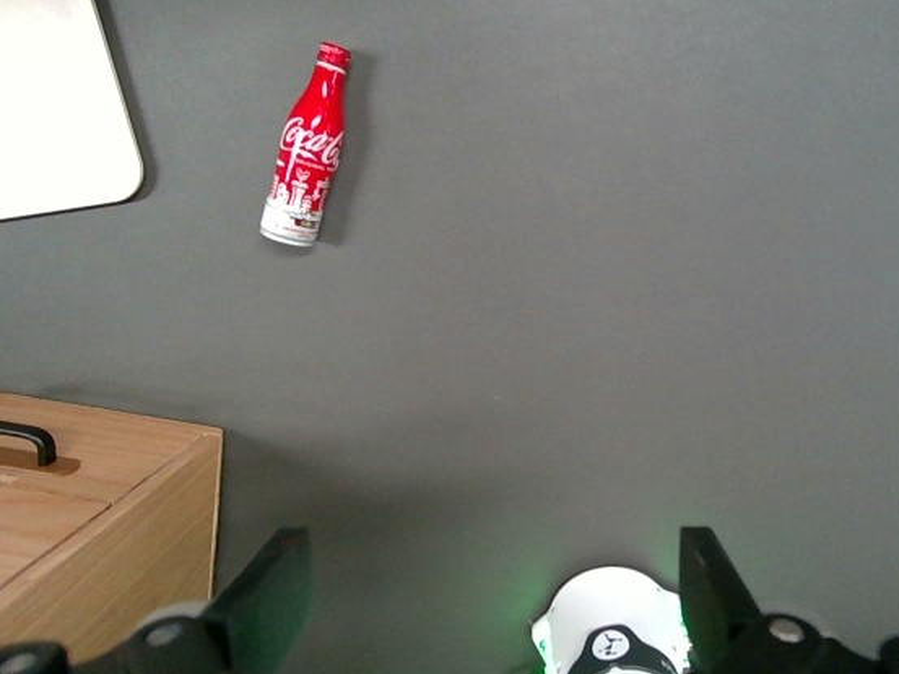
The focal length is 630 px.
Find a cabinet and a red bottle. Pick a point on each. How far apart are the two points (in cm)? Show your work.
Cabinet: pixel (99, 518), depth ~ 52.3 cm
Red bottle: pixel (304, 143), depth ~ 56.9 cm
Difference in the image plane ~ 36.5 cm
Depth difference = 56.9 - 52.3 = 4.6 cm
Distance = sqrt(difference in the image plane**2 + depth difference**2) = sqrt(36.5**2 + 4.6**2) = 36.8 cm
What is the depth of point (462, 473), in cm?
70.0
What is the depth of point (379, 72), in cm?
59.9
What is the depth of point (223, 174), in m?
0.619
